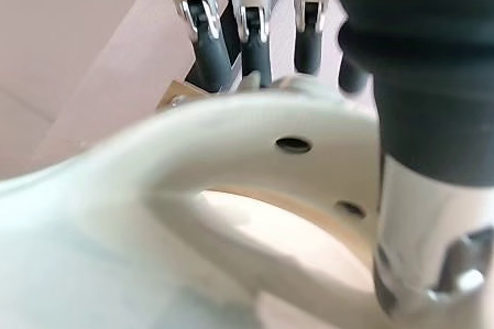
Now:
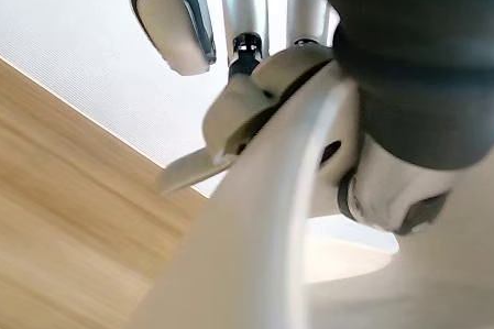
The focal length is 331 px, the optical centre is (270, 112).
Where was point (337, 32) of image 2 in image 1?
on the gripper
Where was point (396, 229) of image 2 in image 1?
on the gripper
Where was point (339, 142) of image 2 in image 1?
on the gripper
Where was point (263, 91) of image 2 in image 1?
moved
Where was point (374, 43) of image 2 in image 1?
on the gripper
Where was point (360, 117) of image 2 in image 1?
on the gripper
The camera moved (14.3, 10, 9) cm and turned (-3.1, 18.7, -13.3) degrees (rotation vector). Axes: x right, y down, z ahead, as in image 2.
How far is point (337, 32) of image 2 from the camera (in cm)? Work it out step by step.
Match in image 1: it moves with the camera, so can't triangulate
Estimated depth ≈ 6.8 cm
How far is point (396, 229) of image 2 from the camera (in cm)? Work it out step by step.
Match in image 1: it moves with the camera, so can't triangulate
Estimated depth ≈ 8.3 cm
